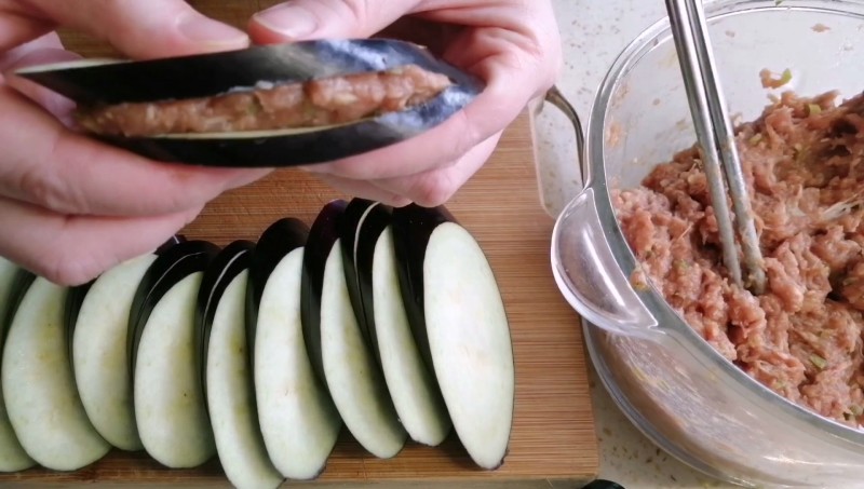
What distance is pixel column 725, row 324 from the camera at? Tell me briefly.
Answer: About 358 millimetres.
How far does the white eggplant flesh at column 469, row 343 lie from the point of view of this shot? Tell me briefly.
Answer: It's about 384 millimetres away.
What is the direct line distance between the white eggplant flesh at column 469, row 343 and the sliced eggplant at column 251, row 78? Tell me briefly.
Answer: roughly 188 millimetres
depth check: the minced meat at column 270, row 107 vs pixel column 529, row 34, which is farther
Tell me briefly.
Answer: Farther: pixel column 529, row 34
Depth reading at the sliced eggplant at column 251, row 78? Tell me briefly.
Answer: I'd say 224 millimetres.
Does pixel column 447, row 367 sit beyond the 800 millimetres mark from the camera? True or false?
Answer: False.
